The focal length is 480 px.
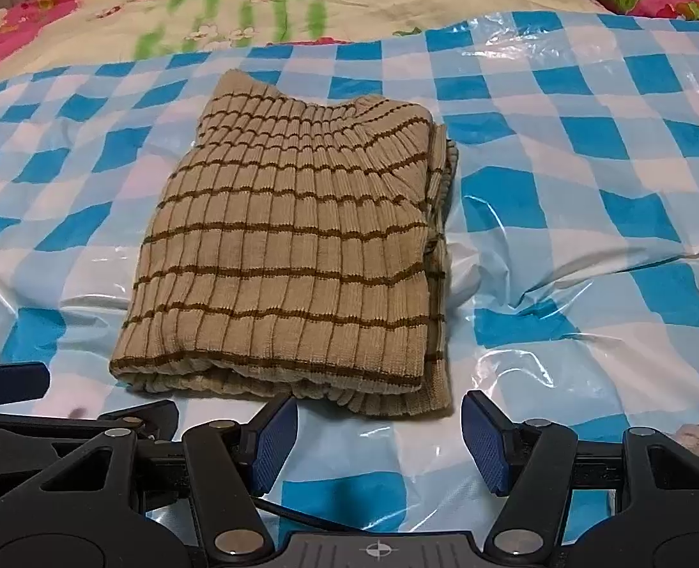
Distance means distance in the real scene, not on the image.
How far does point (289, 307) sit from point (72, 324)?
0.525 feet

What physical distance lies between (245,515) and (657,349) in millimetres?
225

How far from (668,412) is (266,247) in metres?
0.22

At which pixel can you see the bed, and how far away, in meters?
[354, 0], 0.553 meters

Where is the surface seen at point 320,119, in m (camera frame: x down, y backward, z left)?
(-0.124, -0.345, 0.023)

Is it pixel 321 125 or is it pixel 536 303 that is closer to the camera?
pixel 536 303

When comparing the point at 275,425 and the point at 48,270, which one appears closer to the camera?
the point at 275,425

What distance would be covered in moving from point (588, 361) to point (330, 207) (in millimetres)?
156

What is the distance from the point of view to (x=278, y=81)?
0.47 m

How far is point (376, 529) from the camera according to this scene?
18.1 centimetres

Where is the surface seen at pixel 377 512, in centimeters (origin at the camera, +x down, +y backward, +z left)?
(9.7, -18.6, -1.1)

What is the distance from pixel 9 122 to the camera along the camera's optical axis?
457mm

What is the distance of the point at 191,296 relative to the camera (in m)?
0.23

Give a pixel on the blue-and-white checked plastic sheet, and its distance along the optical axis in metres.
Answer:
[604,179], 0.327 metres

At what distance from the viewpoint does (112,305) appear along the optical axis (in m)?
0.27

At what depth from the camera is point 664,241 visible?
10.85 inches

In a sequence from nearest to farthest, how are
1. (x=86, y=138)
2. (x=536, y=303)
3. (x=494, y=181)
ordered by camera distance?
(x=536, y=303) → (x=494, y=181) → (x=86, y=138)

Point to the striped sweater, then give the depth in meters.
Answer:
(294,262), 0.237 meters

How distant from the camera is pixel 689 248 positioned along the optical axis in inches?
10.78

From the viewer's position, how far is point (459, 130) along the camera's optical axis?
37.6cm
